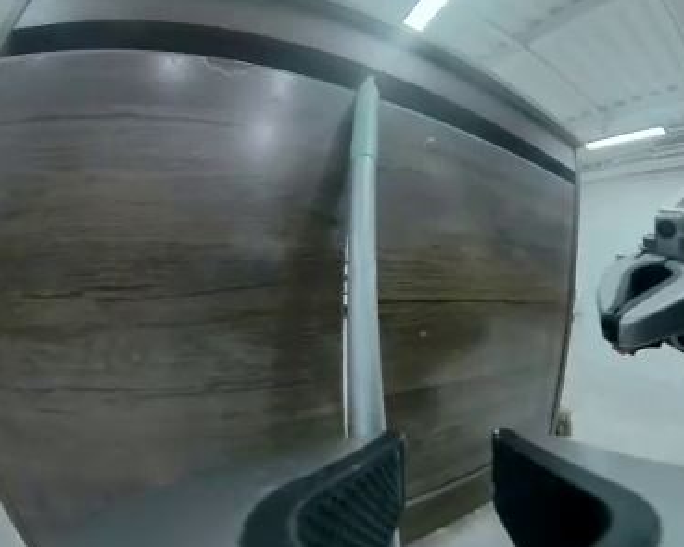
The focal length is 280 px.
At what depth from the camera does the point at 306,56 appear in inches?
10.11

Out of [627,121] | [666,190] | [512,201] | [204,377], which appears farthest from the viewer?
[627,121]

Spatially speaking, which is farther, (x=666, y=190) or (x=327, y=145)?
(x=666, y=190)

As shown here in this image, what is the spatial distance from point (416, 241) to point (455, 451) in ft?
0.917

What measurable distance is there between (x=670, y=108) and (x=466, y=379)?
452.7 centimetres

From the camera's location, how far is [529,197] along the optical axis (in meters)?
0.337

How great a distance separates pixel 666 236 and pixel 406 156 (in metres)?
0.267

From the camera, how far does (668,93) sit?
144.6 centimetres

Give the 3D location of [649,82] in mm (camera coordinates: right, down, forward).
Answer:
(3137, -2334, 1511)

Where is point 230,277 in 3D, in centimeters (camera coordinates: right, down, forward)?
(-9.5, 0.3, 24.9)

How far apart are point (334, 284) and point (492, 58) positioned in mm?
3501

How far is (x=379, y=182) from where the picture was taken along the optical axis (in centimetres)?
28.4

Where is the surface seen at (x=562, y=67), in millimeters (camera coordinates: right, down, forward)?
(2168, -2382, 2024)

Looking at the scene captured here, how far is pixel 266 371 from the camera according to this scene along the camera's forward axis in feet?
0.844

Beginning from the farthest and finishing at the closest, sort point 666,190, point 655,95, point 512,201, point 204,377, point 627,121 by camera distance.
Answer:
point 627,121
point 666,190
point 655,95
point 512,201
point 204,377

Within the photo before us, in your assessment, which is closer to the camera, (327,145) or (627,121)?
(327,145)

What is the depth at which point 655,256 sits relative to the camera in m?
0.129

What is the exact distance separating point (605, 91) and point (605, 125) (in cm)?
60.0

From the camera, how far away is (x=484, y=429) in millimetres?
318

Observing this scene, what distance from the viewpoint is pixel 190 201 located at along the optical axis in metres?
0.239

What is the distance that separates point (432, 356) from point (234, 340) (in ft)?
0.674

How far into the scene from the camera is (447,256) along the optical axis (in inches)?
11.98
